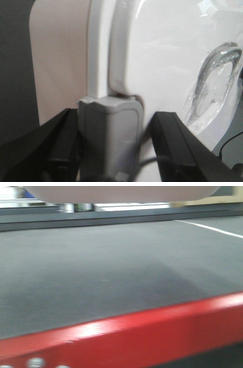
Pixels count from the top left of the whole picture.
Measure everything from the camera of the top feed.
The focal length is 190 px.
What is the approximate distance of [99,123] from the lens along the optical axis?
8.6 centimetres

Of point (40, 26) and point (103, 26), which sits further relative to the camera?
point (40, 26)

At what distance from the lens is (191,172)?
0.217 ft

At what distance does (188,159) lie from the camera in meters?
0.070

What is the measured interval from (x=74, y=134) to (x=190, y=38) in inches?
3.54

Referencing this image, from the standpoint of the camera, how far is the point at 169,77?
11.7cm

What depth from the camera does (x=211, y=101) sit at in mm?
199

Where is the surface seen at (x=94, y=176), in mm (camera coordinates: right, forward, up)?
(-12, 99, -49)

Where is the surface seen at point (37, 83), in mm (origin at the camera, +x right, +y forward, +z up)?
(-59, 139, -1)

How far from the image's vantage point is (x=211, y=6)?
0.402 ft

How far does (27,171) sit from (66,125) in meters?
0.033

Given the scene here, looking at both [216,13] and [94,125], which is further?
[216,13]

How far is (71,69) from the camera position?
0.101m

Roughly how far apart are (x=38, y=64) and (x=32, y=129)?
8.64 inches

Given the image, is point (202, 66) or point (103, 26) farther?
point (202, 66)

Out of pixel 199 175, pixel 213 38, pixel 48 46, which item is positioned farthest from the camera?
pixel 213 38

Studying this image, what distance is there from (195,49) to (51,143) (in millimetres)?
107

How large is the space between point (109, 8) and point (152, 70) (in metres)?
0.040

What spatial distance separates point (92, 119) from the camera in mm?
88

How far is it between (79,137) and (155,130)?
41mm

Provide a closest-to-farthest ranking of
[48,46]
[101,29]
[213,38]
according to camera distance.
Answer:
[101,29] → [48,46] → [213,38]

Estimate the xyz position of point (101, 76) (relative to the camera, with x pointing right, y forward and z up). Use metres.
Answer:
(-0.008, 0.090, 0.003)

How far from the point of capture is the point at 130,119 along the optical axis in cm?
9.3
